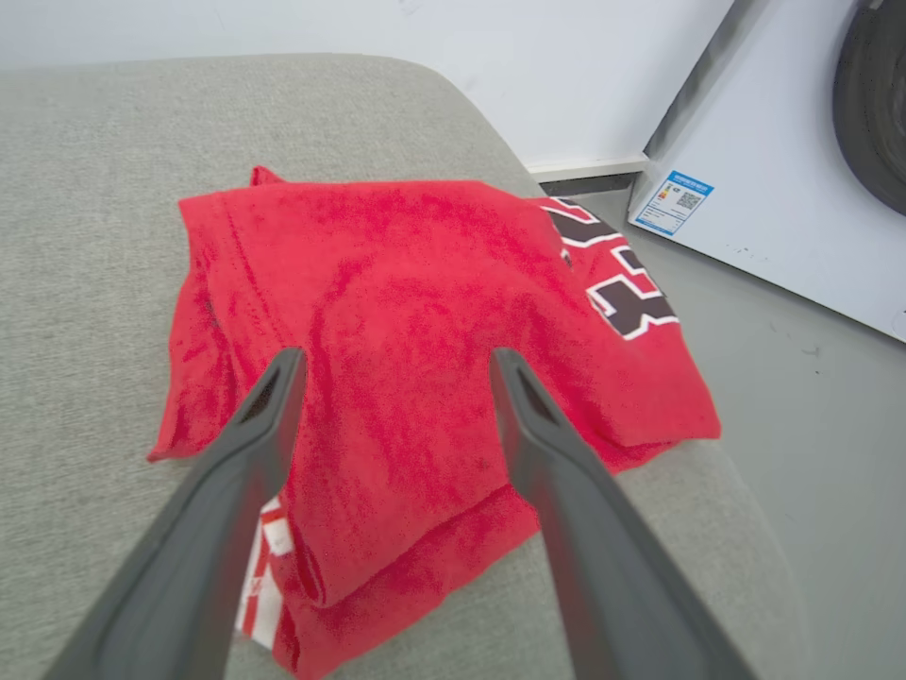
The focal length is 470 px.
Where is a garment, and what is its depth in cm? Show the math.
Position in the image: (403, 313)
Endpoints: (282, 179), (507, 553)
Apparent size = √((507 − 282)² + (553 − 179)²) = 436 px
Real size ≈ 15.7 cm
Depth = focal length × real size ÷ apparent size = 470 × 15.7 ÷ 436 = 16.9 cm
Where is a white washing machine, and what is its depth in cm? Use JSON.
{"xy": [826, 170], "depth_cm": 72.5}
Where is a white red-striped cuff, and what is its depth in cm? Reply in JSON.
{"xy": [264, 577], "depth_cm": 14.3}
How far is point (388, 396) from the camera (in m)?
0.156
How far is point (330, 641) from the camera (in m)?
0.137
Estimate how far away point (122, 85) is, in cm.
30.4
